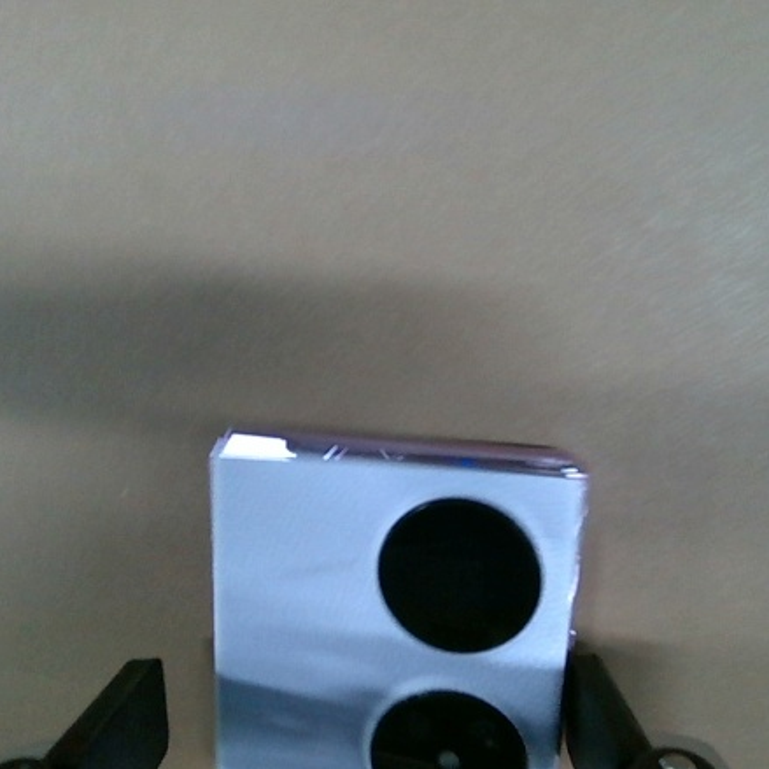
sideways and vertical correction to aim the gripper at the phone at (398, 631), in metres? No need to be exact. Use signs: + is left and down.
=> -0.01, -0.02
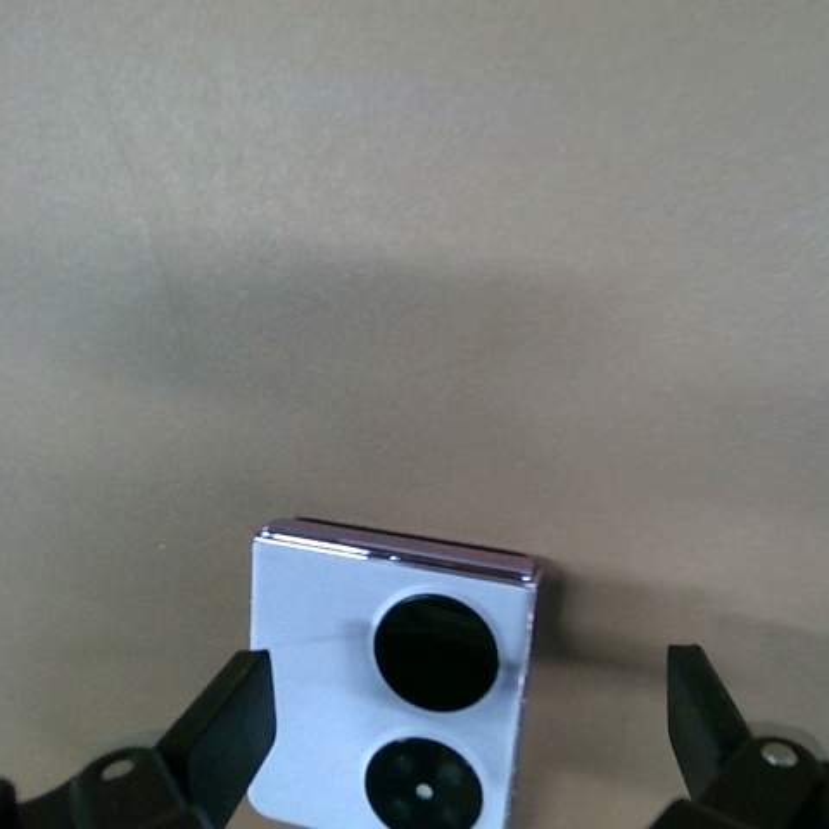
sideways and vertical correction to aim the gripper at the pale lavender phone at (392, 693), in metres? No need to be exact. Use signs: + is left and down.
=> 0.02, 0.01
